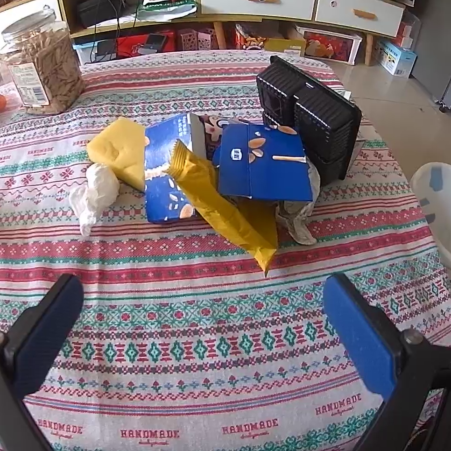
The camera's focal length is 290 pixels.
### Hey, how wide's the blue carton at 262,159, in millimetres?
71 mm

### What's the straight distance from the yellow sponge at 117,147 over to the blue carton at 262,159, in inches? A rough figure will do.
6 in

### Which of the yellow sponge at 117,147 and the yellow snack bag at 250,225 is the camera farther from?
the yellow sponge

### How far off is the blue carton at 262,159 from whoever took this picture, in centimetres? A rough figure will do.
22 cm

